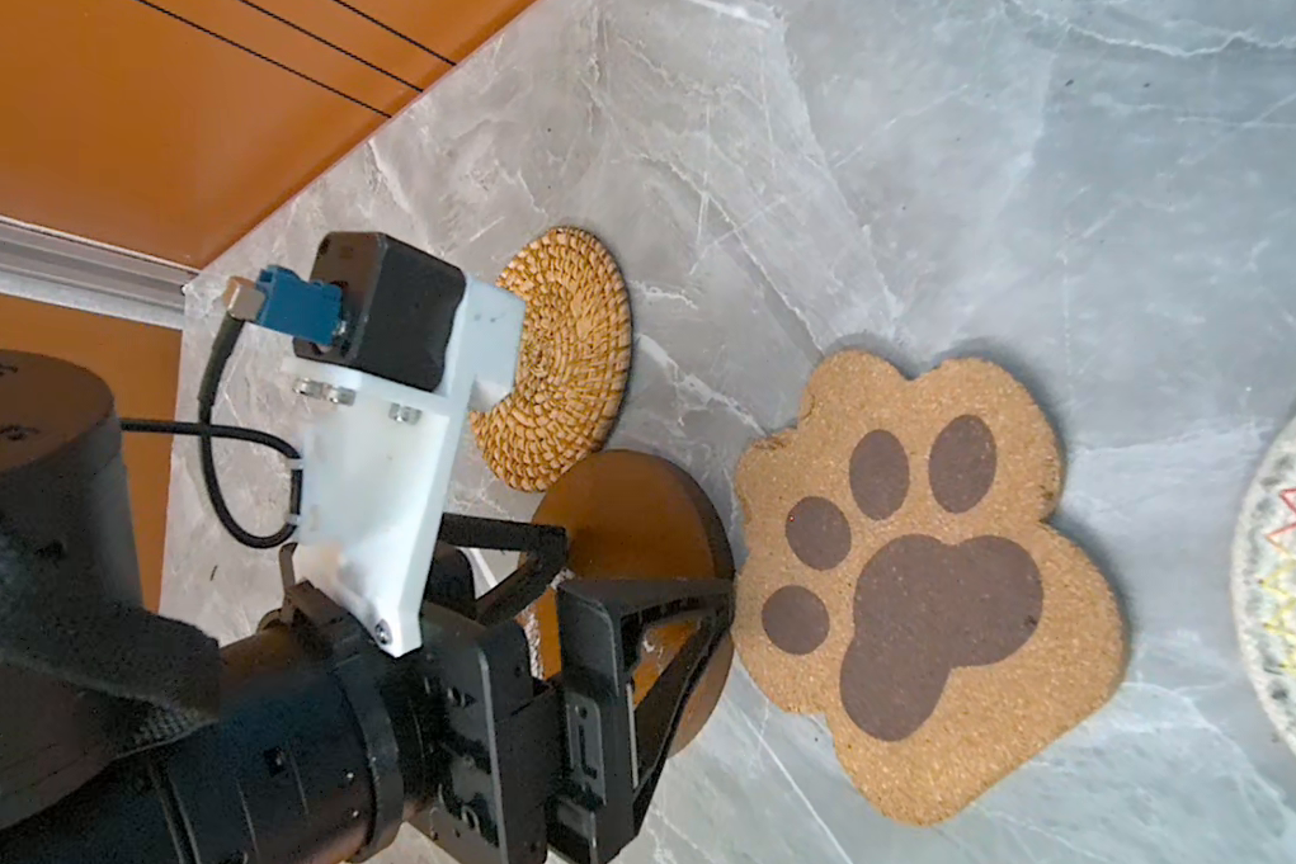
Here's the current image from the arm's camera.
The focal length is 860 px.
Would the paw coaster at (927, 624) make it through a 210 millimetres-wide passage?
Yes
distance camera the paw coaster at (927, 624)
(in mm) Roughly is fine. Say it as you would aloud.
Two hundred thirty-six millimetres
